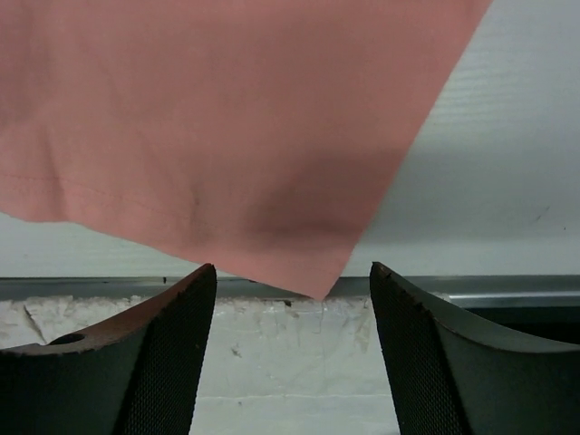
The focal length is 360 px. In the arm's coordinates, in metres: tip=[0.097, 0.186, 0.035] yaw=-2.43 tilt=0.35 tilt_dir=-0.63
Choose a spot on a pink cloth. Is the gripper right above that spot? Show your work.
Pink cloth: at (234, 135)
Going straight down, the gripper lands at: (299, 231)
Offset right in the picture ≈ -0.027 m
Offset up in the picture ≈ 0.047 m
Picture right, in the arm's axes = (cos(yaw), sin(yaw)) = (cos(-2.43), sin(-2.43)) = (-0.757, -0.653)
Picture up, in the arm's axes = (-sin(yaw), cos(yaw)) = (0.653, -0.757)
Move = offset right * picture right + offset up * picture up = -0.027 * (-0.757, -0.653) + 0.047 * (0.653, -0.757) = (0.051, -0.018) m
New position = tip + move = (0.097, 0.186) + (0.051, -0.018) = (0.148, 0.168) m
Length of the move = sqrt(0.051^2 + (-0.018)^2) = 0.054 m
Lined up (within 0.02 m)? 0.054 >= 0.02, so no
